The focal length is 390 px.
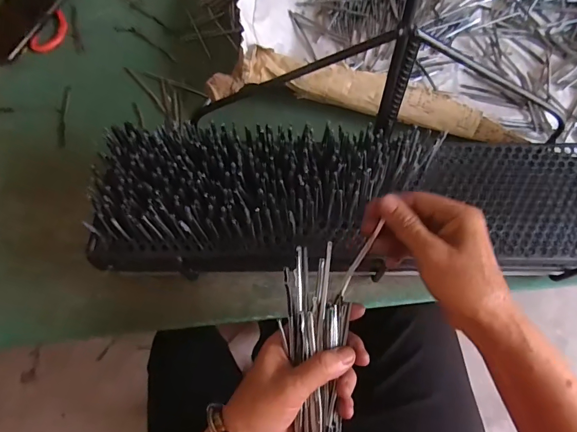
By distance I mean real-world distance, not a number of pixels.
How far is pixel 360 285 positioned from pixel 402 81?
0.762 ft

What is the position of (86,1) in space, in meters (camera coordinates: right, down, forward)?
(-0.317, -0.341, 0.654)

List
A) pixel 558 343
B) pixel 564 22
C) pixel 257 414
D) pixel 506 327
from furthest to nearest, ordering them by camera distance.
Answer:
pixel 558 343 > pixel 564 22 > pixel 257 414 > pixel 506 327

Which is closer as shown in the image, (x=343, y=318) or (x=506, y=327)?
(x=506, y=327)

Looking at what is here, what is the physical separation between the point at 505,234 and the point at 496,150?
0.346ft

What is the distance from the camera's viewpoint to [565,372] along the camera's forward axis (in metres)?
0.244

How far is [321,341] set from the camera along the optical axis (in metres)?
0.311

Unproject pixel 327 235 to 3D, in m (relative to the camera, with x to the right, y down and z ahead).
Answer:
(0.043, 0.021, 0.405)

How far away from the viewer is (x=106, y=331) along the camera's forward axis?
50.4 centimetres

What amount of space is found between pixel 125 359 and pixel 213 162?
0.831m

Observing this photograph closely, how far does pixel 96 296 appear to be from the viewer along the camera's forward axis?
49.3cm

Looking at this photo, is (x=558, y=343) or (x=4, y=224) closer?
(x=4, y=224)

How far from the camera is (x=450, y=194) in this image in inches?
16.23

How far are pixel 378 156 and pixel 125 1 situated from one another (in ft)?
1.743

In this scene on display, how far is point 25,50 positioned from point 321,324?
61.3 centimetres

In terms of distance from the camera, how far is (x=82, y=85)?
584 mm

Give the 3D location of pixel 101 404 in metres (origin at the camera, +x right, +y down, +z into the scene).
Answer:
(-0.448, 0.459, 0.988)

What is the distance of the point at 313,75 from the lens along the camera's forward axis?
52.6 centimetres

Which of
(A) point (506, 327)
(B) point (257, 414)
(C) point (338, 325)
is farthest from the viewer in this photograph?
(C) point (338, 325)

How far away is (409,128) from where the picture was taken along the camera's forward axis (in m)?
0.397

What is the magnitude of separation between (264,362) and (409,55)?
0.283 m

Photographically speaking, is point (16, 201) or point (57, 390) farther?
point (57, 390)

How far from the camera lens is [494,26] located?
596 millimetres
